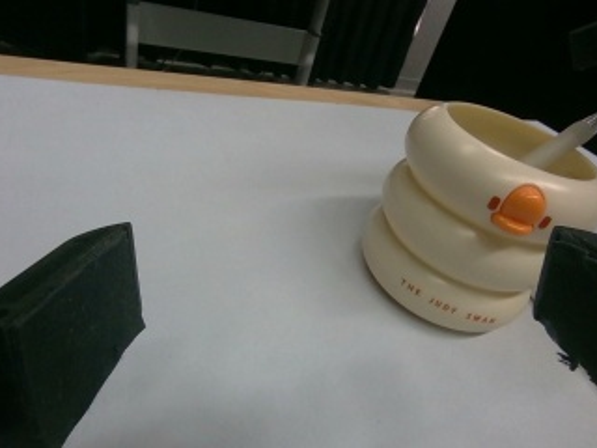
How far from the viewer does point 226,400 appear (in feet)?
0.529

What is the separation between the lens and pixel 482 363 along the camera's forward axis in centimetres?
21.3

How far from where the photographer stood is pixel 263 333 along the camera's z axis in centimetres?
19.1

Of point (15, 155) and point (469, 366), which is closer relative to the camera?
point (469, 366)

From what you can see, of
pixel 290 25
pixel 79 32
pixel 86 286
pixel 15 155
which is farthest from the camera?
pixel 290 25

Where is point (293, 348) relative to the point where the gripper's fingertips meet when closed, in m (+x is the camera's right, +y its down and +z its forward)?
(-0.012, 0.050, 0.075)

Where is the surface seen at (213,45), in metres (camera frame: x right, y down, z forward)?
(-0.353, -0.742, 1.682)

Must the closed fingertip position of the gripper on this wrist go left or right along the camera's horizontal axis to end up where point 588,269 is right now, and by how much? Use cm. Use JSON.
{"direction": "right", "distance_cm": 4.1}

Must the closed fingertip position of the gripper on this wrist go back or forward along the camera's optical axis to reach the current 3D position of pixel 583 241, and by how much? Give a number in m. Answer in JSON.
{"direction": "back", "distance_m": 0.041}

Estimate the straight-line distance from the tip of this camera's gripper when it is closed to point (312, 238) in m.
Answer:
0.145

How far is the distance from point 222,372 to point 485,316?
13.4 centimetres

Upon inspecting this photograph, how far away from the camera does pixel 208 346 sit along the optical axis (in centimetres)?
17.8

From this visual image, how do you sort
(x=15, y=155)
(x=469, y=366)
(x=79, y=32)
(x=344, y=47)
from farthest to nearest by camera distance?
1. (x=344, y=47)
2. (x=79, y=32)
3. (x=15, y=155)
4. (x=469, y=366)

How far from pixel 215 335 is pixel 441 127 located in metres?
0.143

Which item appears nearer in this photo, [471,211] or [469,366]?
[471,211]

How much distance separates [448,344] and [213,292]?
0.128 metres

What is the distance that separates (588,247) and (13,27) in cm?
193.9

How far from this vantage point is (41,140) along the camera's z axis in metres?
0.262

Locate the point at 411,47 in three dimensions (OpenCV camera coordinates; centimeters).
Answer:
(77.2, -120.7, 276.2)

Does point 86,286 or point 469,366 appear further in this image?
point 469,366

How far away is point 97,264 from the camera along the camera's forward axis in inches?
2.74

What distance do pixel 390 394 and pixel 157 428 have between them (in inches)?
3.95

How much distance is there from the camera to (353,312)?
21.7 centimetres

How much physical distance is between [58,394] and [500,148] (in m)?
0.249

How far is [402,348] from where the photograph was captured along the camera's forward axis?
8.12 inches

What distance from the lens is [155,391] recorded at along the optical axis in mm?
157

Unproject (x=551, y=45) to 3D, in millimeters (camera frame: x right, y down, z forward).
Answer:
(624, -440, 991)
